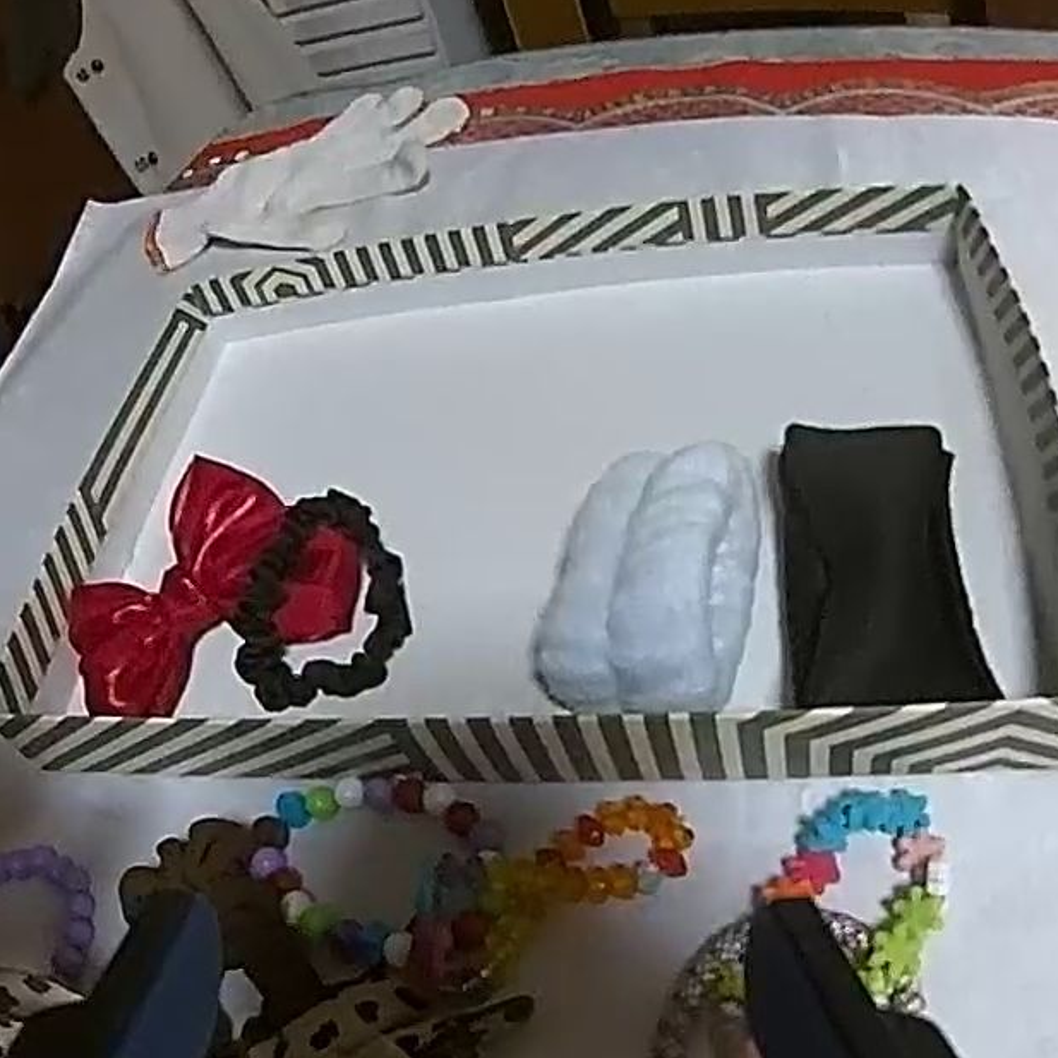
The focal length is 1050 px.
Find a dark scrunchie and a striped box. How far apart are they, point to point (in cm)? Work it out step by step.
Dark scrunchie: at (285, 686), depth: about 32.1 cm
Striped box: at (791, 230), depth: about 36.7 cm
Offset across the image: about 24.8 cm
Depth offset = 36.7 - 32.1 = 4.6 cm
Straight-line distance = sqrt(offset across the image^2 + depth offset^2) = sqrt(24.8^2 + 4.6^2) = 25.2 cm
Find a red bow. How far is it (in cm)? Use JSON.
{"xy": [134, 640], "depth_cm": 34.1}
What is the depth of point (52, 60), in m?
0.933
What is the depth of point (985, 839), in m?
0.239
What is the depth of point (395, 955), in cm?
25.9
